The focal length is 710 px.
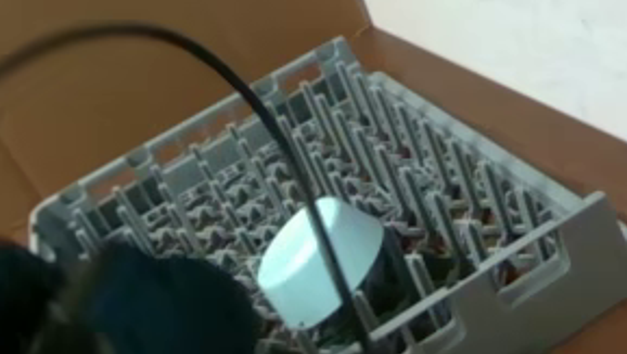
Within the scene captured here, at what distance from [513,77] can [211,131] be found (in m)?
0.39

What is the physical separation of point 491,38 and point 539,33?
0.10 meters

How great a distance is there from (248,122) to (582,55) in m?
0.42

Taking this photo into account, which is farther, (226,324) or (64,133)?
(64,133)

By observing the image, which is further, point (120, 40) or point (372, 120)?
point (120, 40)

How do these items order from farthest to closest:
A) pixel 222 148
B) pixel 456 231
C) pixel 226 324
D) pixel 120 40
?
pixel 120 40, pixel 222 148, pixel 456 231, pixel 226 324

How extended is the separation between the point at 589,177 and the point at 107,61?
0.68 m

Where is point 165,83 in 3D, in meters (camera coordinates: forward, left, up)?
(1.066, 0.227, 0.144)

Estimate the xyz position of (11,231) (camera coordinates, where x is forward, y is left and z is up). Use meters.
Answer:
(1.077, 0.465, -0.083)

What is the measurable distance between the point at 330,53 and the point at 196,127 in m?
0.20

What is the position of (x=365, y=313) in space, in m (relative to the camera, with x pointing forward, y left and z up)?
(0.578, -0.040, -0.107)

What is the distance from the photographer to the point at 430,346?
1.756ft

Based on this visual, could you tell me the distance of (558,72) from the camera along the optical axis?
76.7 cm

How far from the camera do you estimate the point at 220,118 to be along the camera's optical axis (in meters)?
0.93

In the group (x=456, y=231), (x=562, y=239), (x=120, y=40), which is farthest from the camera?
(x=120, y=40)

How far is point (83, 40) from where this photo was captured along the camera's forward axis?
0.99m

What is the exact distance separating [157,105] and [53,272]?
0.80 m

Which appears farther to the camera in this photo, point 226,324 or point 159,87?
point 159,87

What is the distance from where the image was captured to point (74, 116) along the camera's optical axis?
103.6cm

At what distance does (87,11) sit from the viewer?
981mm

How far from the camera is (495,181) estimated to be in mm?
672

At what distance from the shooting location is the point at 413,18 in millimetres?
1023

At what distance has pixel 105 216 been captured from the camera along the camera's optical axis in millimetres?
913
